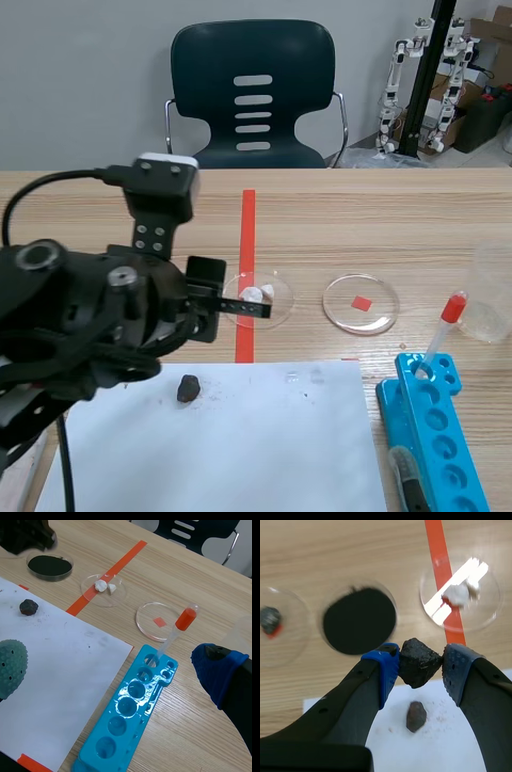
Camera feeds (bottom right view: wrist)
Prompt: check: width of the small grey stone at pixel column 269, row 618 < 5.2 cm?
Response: Yes.

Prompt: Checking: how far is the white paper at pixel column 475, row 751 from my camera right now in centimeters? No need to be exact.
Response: 21 cm.

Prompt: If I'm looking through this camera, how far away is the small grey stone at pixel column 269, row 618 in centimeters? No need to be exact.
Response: 22 cm.

